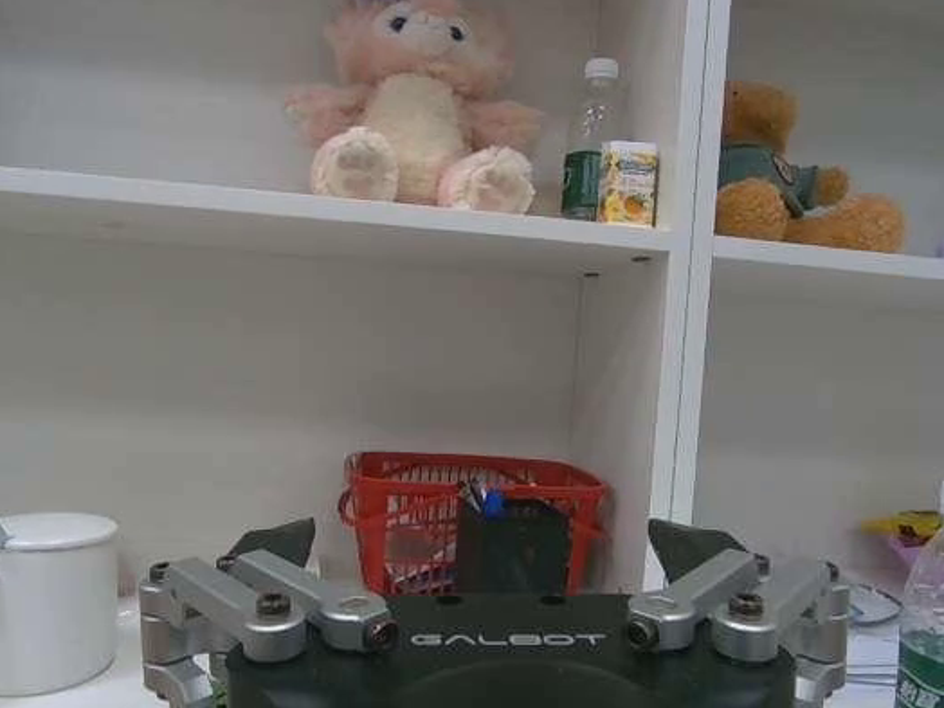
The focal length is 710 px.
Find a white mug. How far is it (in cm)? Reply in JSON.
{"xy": [38, 595], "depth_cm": 43.6}
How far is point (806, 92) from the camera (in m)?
0.846
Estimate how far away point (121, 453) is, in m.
0.763
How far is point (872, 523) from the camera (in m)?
0.845
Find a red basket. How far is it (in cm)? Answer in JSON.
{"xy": [399, 501], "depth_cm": 63.1}
